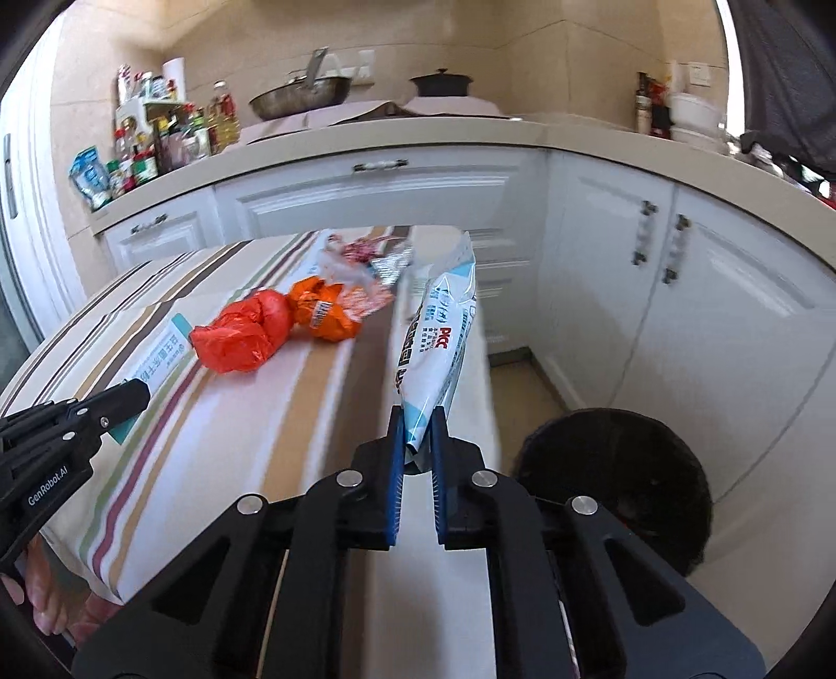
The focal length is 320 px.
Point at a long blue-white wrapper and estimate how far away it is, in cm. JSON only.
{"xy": [437, 336], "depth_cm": 13.8}
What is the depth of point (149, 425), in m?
0.17
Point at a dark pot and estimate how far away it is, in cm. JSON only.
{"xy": [442, 83], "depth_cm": 73.0}
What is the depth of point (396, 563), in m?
0.11
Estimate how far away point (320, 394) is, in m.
0.20
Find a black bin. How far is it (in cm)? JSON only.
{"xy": [622, 458], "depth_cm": 37.0}
